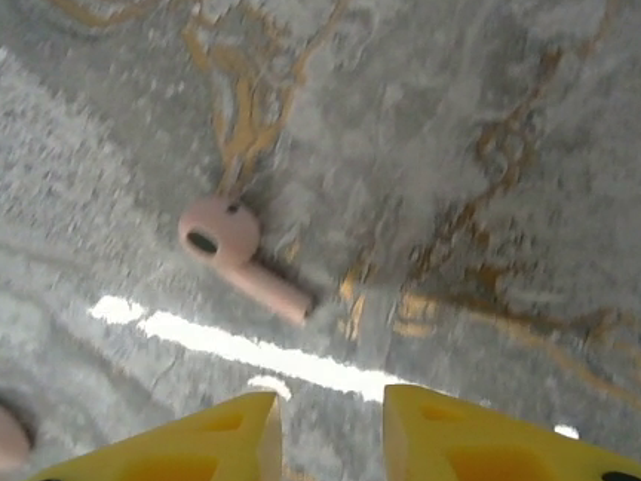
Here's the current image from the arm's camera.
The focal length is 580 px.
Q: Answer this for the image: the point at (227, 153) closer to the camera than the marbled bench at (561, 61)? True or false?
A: false
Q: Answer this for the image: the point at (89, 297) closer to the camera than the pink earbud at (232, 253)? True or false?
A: false
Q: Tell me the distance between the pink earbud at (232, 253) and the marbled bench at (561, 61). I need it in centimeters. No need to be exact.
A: 7 cm
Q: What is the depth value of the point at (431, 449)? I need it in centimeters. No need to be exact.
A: 7 cm
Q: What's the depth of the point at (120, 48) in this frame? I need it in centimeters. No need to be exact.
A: 12 cm
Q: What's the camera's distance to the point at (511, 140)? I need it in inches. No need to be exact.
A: 4 in
